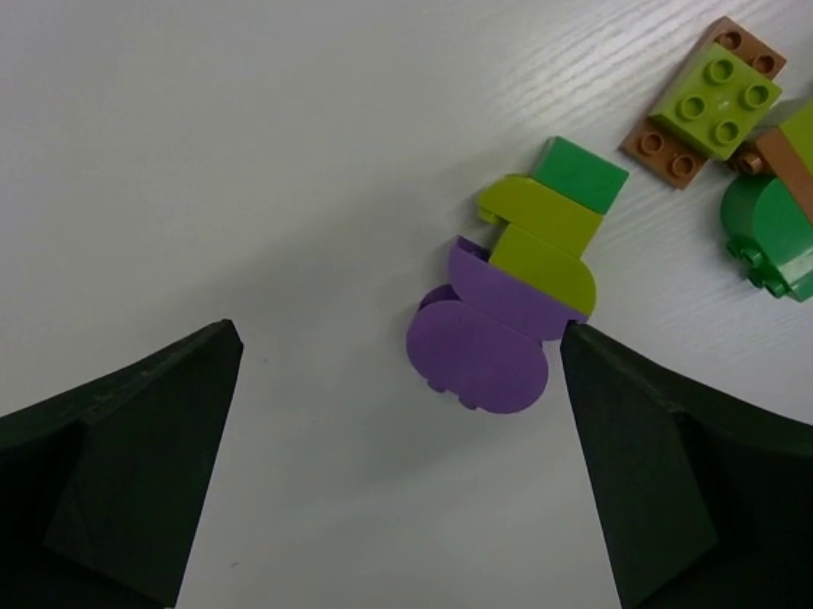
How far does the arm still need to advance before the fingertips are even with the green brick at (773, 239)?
Approx. 63 millimeters
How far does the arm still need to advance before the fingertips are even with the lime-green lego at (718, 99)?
Approx. 101 millimeters
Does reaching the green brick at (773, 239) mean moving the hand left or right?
Right
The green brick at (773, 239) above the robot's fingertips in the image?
Yes
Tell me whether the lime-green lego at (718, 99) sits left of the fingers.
No
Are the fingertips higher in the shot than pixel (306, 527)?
Yes
